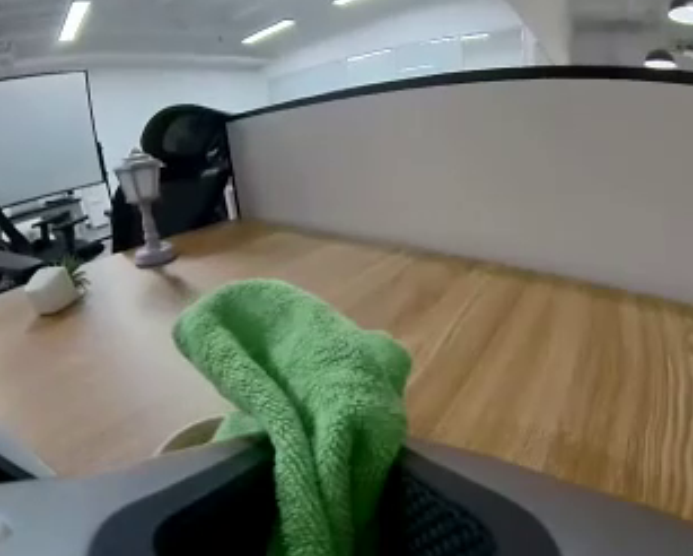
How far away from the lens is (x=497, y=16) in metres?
3.745

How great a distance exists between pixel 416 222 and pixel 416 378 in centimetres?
32.0

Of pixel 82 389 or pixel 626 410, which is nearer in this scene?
pixel 626 410

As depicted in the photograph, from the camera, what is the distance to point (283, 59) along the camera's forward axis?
5909 mm

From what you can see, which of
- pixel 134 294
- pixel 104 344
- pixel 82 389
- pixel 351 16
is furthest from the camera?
pixel 351 16

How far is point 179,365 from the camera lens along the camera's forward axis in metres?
0.277

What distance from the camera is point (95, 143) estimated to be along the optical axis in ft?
7.042

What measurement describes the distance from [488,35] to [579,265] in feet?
17.192

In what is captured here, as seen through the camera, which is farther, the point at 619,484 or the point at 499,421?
the point at 499,421

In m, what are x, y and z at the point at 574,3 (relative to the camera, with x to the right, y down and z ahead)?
(3.796, -4.492, 4.082)

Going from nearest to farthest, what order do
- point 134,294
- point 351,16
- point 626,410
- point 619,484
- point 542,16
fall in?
point 619,484 → point 626,410 → point 134,294 → point 542,16 → point 351,16

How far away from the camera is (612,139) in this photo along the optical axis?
0.313 meters

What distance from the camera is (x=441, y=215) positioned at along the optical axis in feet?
1.600

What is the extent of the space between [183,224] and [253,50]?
6.682 meters

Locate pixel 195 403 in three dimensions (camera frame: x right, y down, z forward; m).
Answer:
(-0.113, 0.094, 0.234)

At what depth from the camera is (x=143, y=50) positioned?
4.524 meters

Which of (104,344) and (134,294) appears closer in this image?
(104,344)

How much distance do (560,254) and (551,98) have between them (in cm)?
19.1

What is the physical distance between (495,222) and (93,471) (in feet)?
1.619

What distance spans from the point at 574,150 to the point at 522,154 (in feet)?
0.208

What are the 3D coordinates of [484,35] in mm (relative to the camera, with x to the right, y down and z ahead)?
(1954, -3395, 4000)

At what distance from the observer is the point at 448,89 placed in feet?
1.366

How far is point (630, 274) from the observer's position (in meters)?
0.342
